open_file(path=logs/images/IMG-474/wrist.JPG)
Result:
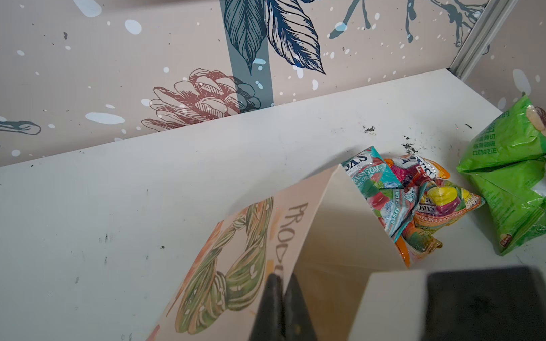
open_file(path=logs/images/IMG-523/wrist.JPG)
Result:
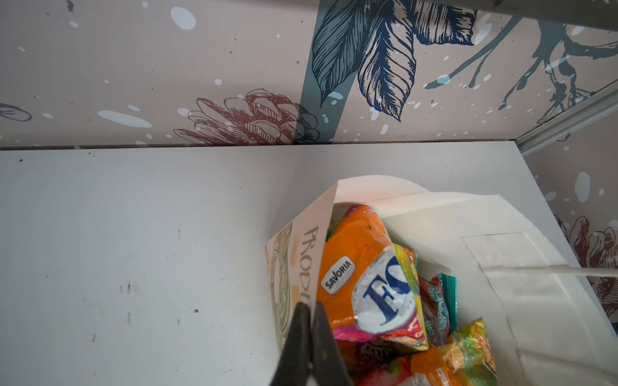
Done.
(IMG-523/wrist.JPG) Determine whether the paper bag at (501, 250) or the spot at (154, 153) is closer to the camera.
the paper bag at (501, 250)
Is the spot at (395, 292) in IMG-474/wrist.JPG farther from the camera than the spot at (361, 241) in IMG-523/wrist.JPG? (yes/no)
no
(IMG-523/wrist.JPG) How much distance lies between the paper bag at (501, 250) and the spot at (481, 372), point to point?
8.6 cm
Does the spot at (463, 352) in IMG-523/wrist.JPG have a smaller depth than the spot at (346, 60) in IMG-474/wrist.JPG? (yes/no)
yes
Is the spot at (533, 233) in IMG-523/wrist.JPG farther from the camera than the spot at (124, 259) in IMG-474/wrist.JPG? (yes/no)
no
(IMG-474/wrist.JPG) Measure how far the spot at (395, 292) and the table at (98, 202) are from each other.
50.5 cm
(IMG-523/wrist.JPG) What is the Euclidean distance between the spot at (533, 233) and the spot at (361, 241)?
12.9 cm
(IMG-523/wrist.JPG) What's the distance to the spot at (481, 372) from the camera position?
15.7 cm
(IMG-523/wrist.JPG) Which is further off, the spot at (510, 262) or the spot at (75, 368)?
the spot at (75, 368)
